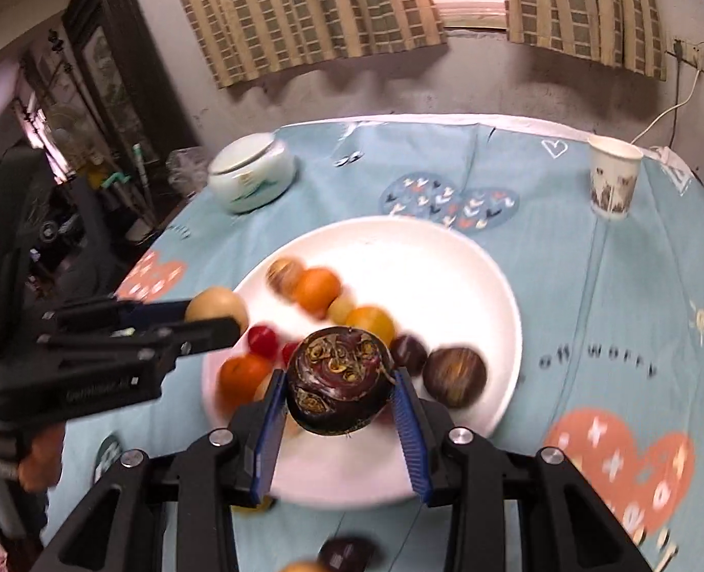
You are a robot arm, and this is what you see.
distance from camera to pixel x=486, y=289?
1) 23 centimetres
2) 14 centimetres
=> 1)
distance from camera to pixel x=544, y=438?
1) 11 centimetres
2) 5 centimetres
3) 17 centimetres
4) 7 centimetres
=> 3)
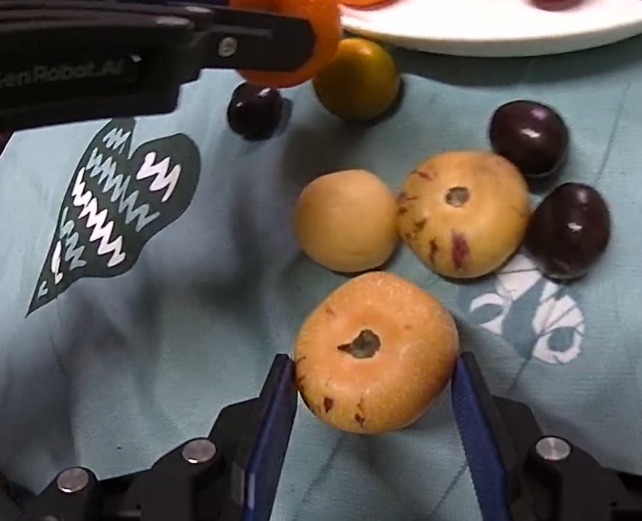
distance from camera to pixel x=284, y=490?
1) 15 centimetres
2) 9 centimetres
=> 1)
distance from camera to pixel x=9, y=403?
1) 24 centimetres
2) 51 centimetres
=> 1)
